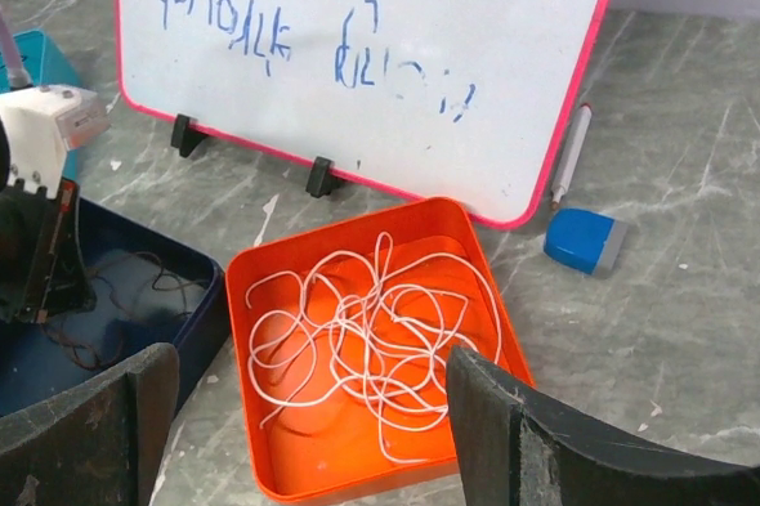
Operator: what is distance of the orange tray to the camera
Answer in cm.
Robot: 39.6
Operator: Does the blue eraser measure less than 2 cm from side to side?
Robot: No.
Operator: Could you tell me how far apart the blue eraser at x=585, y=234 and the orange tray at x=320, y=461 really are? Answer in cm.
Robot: 25.7
